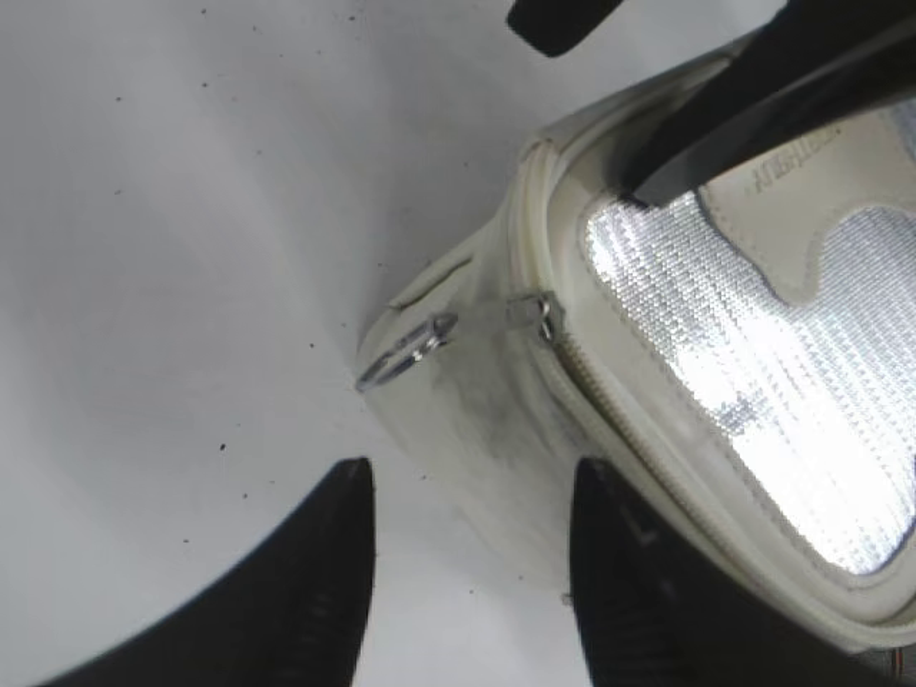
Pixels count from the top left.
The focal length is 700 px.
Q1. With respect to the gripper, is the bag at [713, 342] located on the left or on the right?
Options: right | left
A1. right

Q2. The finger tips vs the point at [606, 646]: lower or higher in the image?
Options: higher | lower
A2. higher

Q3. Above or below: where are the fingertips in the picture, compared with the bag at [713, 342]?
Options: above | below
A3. below

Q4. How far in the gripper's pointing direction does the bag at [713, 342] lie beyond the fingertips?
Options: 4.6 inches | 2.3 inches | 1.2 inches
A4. 2.3 inches

